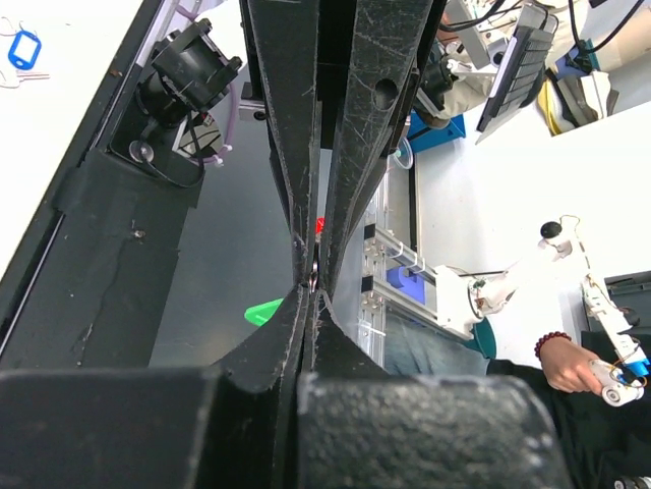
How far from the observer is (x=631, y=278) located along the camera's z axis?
1.732 metres

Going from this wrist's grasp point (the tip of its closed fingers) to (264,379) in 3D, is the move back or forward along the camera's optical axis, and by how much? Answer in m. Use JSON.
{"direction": "back", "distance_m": 0.081}

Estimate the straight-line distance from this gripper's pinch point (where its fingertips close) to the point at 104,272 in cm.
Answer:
36.5

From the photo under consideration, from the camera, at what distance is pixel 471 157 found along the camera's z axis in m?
2.590

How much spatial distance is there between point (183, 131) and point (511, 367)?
911mm

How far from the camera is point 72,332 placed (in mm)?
394

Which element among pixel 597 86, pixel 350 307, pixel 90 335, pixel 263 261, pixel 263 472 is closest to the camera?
pixel 263 472

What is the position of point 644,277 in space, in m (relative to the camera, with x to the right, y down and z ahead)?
(1.385, 0.122, 1.704)

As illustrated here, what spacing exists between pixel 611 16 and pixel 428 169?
4.379 feet

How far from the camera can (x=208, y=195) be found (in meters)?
0.559

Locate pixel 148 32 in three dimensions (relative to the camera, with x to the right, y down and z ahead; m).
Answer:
(-0.244, -0.302, 0.551)

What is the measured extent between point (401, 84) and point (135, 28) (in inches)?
21.85

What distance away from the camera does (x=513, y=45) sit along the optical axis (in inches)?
21.08

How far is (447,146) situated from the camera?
9.057ft

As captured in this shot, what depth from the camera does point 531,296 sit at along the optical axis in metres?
2.033

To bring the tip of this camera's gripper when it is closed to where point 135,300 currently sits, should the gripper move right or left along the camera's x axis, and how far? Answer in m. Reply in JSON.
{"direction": "left", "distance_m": 0.206}

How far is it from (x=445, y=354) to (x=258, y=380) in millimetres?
1027

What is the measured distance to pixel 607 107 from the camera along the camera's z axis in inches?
89.52

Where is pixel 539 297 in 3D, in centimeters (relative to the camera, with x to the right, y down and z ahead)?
(109.2, 24.6, 200.5)

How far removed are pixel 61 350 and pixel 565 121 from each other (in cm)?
263.3

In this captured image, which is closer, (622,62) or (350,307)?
(350,307)

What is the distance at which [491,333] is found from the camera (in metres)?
2.025

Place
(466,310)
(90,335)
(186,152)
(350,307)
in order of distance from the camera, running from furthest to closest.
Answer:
(466,310) → (350,307) → (186,152) → (90,335)

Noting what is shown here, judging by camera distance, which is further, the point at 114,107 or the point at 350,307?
the point at 350,307

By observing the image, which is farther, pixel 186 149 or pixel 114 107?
pixel 186 149

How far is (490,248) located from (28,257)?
7.485 feet

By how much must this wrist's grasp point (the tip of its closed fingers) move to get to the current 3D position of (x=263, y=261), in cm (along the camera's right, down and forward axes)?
(-8.5, 0.1, 45.8)
